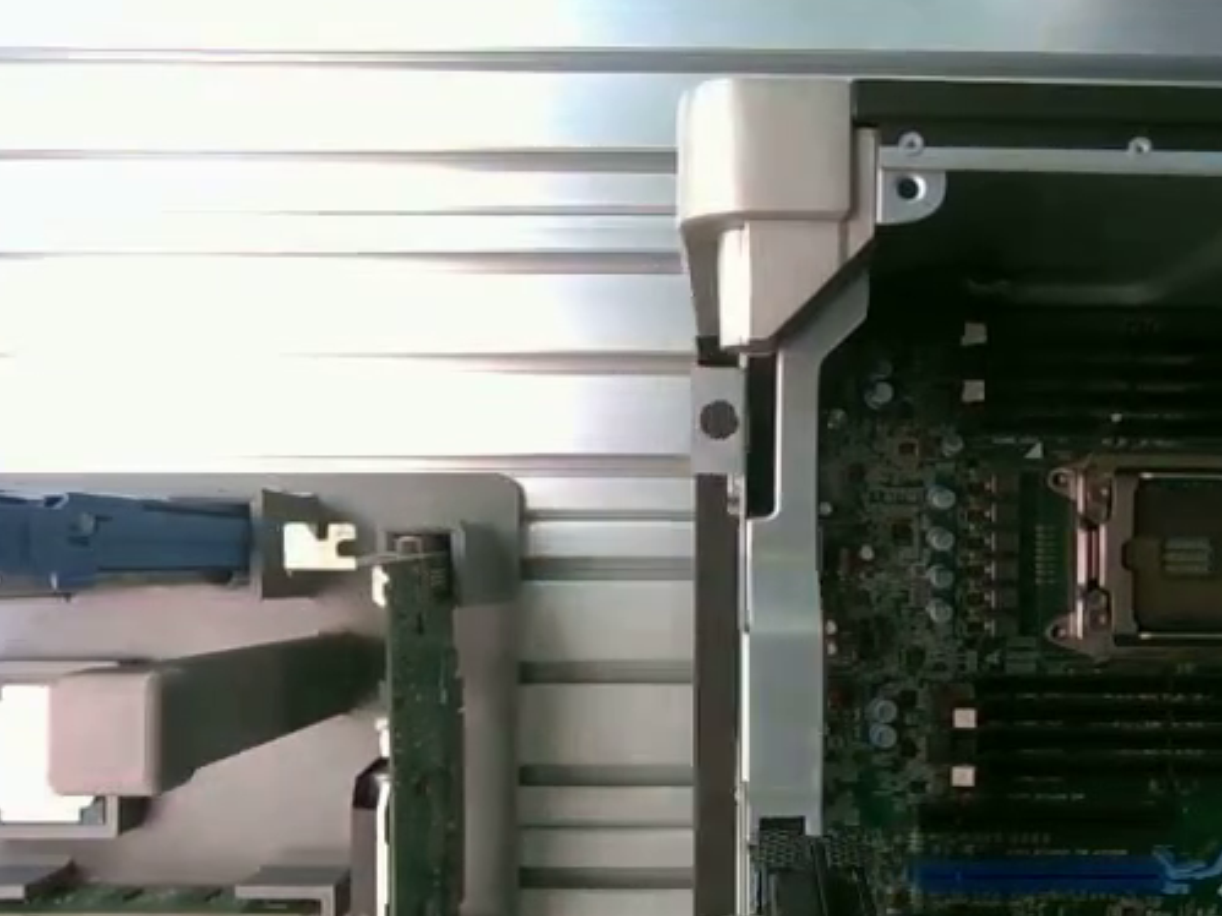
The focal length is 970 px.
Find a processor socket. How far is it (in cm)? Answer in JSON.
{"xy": [1186, 554], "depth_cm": 35.3}
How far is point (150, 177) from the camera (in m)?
0.37
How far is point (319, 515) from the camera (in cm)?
36.5
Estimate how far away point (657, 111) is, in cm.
37.2
